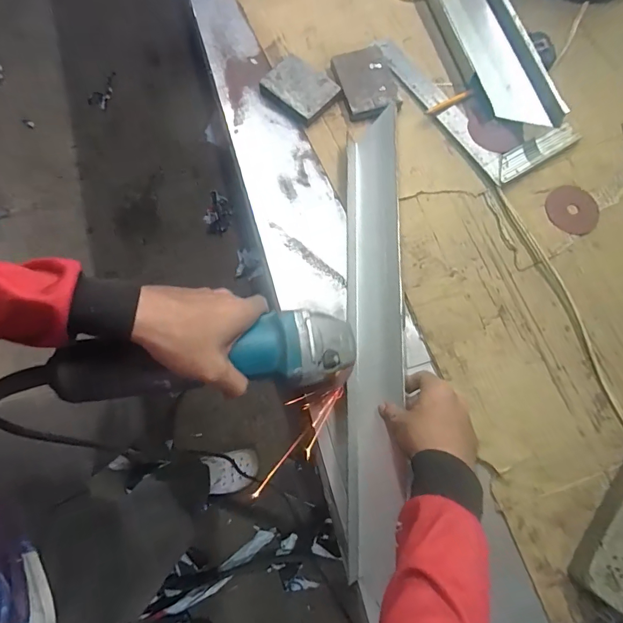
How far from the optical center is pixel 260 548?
1.13 m

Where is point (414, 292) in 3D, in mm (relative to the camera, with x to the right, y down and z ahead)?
(130, -23, 505)

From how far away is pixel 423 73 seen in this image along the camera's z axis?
59.0 centimetres

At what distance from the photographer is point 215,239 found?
4.621ft

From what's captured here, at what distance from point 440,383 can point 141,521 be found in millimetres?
609

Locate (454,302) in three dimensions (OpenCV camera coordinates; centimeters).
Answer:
(18.0, -1.1, 50.5)

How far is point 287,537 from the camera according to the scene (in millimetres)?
1127

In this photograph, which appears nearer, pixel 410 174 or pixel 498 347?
pixel 498 347

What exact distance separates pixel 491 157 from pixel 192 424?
1046 millimetres

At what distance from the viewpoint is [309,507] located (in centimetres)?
114.8

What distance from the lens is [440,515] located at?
27.4 centimetres

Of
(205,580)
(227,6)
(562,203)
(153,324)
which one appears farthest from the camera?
(205,580)

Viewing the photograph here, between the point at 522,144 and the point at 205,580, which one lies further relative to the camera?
the point at 205,580

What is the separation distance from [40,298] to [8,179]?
151.7 centimetres

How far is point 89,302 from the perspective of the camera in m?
0.29

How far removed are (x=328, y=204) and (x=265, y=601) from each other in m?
1.09

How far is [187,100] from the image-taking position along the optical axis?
4.895ft

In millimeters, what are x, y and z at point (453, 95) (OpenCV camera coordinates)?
(207, -316, 585)

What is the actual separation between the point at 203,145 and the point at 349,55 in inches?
40.33

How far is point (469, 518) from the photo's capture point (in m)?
0.28

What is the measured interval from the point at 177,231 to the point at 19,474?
41.20 inches

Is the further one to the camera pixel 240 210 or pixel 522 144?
pixel 240 210

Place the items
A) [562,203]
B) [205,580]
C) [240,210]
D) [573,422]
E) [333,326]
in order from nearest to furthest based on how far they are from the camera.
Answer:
[333,326] → [573,422] → [562,203] → [205,580] → [240,210]
